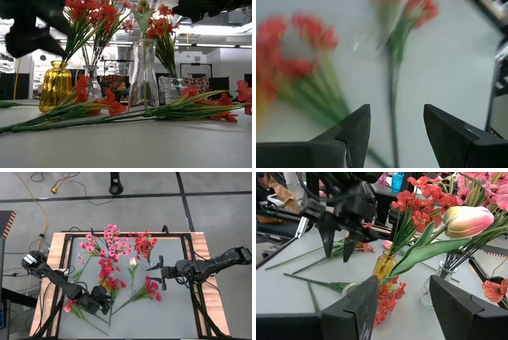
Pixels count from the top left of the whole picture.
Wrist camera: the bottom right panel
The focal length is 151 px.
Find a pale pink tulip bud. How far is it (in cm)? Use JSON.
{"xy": [467, 221], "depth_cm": 13.8}
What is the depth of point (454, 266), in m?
0.352
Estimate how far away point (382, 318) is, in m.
0.337
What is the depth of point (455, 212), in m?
0.150
